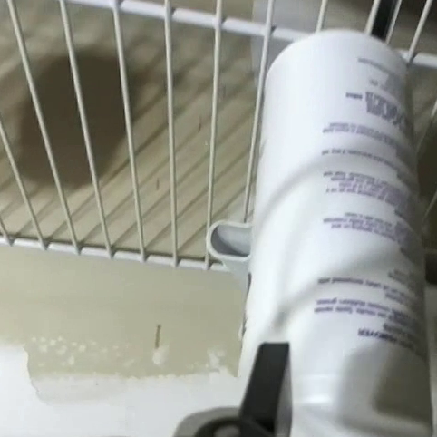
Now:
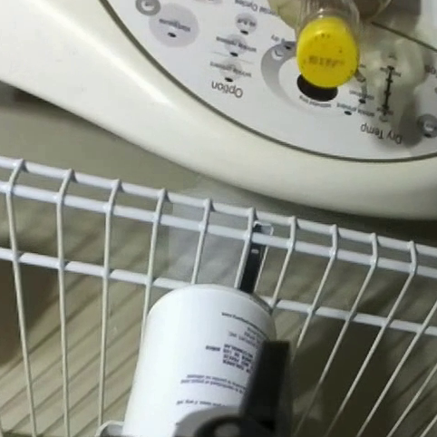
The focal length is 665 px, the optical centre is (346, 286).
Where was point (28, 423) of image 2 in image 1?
[135, 234]
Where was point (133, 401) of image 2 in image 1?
[264, 165]
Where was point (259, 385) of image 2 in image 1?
on the gripper
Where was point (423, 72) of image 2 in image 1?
out of view
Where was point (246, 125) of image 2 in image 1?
out of view
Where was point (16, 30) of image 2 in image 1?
out of view
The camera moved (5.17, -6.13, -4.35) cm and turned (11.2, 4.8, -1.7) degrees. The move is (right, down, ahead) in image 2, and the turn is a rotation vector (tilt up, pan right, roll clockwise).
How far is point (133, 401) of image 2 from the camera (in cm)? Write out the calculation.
Same point in image 1: (264, 165)
Lens distortion: small
With the camera's turn undone = (264, 165) rotated by (-11.2, -4.8, 1.7) degrees = (210, 292)
Shift in y = 292 - 401 = -109 px
Pixels from centre = 292 - 286 = 6 px
Depth = (focal length * move down - pixels from centre * move ahead) / shift = (665 * (-6.13) - 6 * (-4.35)) / (-109) = (-4076.45 - (-26.1)) / (-109) = -4050.35 / (-109) = 37.2 cm
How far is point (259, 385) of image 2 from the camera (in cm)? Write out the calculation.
Same point in image 1: it moves with the camera, so can't triangulate
Estimated depth: about 13.7 cm
